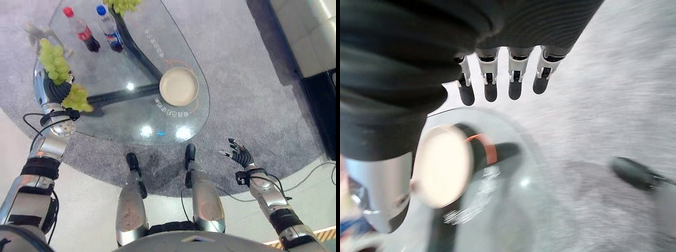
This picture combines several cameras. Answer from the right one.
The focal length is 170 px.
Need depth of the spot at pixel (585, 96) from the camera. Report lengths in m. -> I'd say 0.652 m.
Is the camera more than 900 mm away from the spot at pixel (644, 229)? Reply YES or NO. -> NO
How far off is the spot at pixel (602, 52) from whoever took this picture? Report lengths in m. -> 0.652 m or so.
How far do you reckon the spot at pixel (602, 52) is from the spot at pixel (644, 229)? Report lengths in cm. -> Roughly 62.4 cm.
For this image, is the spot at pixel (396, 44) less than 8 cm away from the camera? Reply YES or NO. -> YES
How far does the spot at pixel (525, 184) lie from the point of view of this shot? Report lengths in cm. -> Looks like 71.1 cm.
